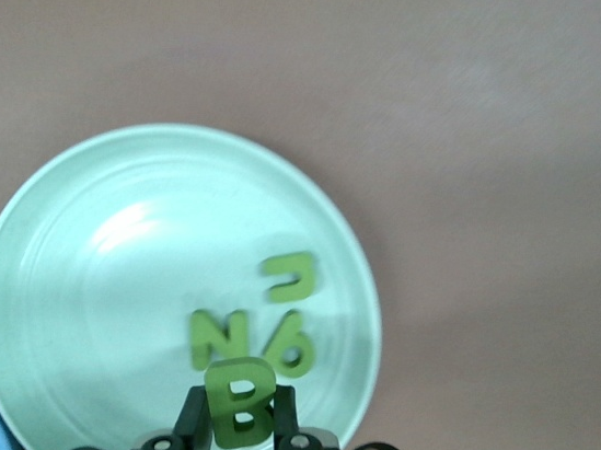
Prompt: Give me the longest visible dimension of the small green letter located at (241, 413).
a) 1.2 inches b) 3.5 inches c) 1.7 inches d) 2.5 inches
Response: a

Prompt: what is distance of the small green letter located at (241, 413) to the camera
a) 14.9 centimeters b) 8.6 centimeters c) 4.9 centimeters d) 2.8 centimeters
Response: a

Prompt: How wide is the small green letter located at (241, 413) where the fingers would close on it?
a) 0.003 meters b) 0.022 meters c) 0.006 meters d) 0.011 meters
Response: b

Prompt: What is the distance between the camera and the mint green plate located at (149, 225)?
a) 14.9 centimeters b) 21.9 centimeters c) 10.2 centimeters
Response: b

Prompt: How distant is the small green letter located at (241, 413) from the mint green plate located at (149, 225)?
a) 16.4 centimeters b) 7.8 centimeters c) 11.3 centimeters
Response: c

